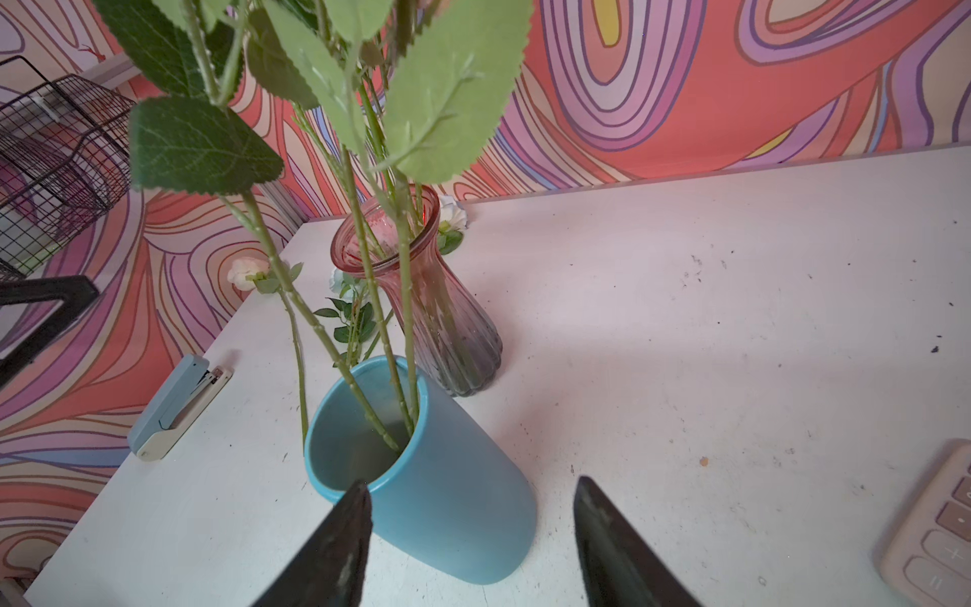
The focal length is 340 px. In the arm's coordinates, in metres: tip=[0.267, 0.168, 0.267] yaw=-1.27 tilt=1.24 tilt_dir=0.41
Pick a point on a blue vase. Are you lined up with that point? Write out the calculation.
Blue vase: at (453, 502)
Going straight down, the gripper lands at: (566, 594)
Gap right in the picture ~ -0.040 m
Gap up in the picture ~ 0.025 m
Picture right, in the arm's axes = (cos(yaw), sin(yaw)) = (cos(-1.27), sin(-1.27)) = (0.296, -0.955)
Picture up, in the arm's axes = (-sin(yaw), cos(yaw)) = (0.955, 0.296)
Move = gap right * picture right + gap up * picture up = -0.040 * (0.296, -0.955) + 0.025 * (0.955, 0.296) = (0.012, 0.046) m
New position = tip + move = (0.267, 0.168) + (0.012, 0.046) = (0.279, 0.214) m
Distance to move = sqrt(0.012**2 + 0.046**2) = 0.048 m
Lined up (within 0.02 m)? 0.048 >= 0.02, so no
